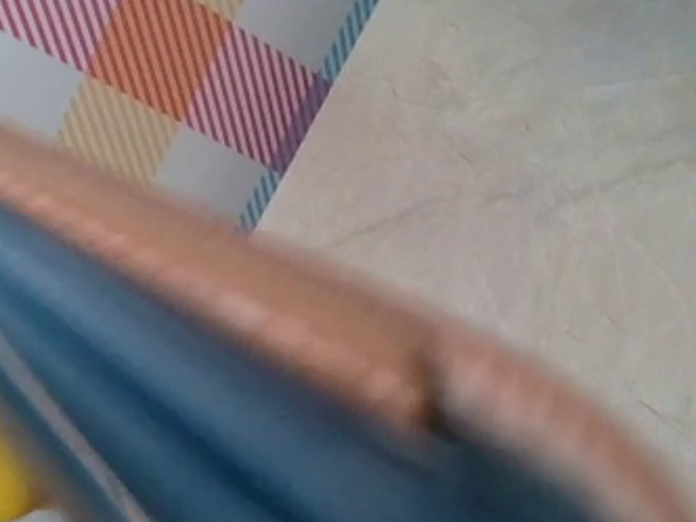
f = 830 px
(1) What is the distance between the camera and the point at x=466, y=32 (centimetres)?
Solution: 55 cm
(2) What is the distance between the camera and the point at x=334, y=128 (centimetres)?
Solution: 63 cm
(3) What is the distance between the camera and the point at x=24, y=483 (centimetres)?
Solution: 11 cm
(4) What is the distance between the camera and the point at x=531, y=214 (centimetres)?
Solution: 45 cm
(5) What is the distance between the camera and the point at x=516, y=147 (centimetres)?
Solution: 47 cm
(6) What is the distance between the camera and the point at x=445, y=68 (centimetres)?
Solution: 55 cm
